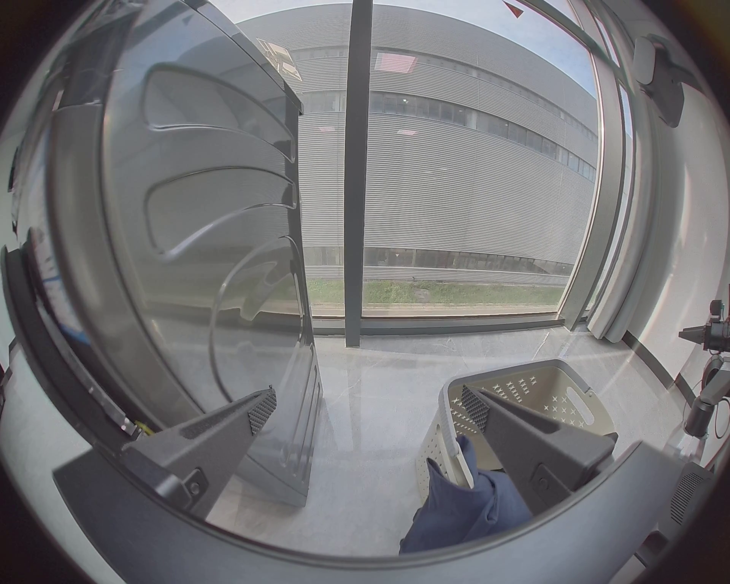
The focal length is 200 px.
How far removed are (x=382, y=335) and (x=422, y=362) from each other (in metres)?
0.25

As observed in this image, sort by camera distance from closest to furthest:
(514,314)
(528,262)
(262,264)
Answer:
1. (262,264)
2. (528,262)
3. (514,314)

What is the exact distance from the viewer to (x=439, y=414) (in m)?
0.31

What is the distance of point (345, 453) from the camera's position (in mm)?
484

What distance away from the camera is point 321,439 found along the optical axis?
20.48 inches

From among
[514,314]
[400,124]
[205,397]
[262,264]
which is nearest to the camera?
[205,397]

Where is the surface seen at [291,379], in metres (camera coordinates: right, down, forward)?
(-0.136, 0.163, 0.336)

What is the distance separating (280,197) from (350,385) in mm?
672

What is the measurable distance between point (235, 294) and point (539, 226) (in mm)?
1284

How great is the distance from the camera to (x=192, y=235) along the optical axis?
0.12 metres

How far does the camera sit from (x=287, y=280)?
32.8 cm

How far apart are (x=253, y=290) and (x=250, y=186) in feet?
0.40

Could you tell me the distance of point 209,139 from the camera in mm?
109

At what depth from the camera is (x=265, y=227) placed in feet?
0.78

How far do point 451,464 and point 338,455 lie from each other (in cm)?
40.7

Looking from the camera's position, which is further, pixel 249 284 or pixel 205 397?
pixel 249 284

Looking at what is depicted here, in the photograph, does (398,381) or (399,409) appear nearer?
(399,409)

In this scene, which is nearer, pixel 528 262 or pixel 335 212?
pixel 335 212

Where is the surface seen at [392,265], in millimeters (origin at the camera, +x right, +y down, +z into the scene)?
(126, -120, 900)

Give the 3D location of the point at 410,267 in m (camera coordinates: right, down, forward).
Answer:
(0.213, -0.113, 0.907)

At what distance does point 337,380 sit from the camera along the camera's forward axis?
2.402ft

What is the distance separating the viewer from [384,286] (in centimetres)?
95.2

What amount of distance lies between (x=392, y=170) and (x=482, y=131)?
447 millimetres
